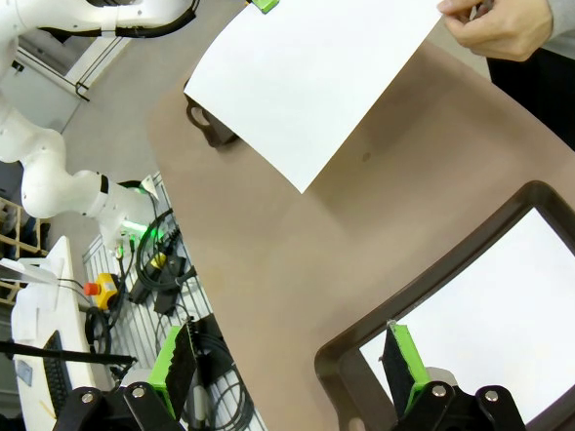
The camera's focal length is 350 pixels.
point column 358, row 242 compared to point column 37, row 254, nearer ... point column 358, row 242
sensor-to-point column 520, row 170 distance (centimeters) ... 41
real distance point column 364, row 206 to point column 520, row 170 (centimeters) ... 24
point column 141, row 80 range from camera (centimeters) ... 288
point column 102, row 133 depth from viewpoint (centimeters) ... 290
which farther point column 364, row 206 vs point column 209, row 259 ... point column 209, row 259
range point column 358, row 242 to point column 102, row 133 (centimeters) ... 312
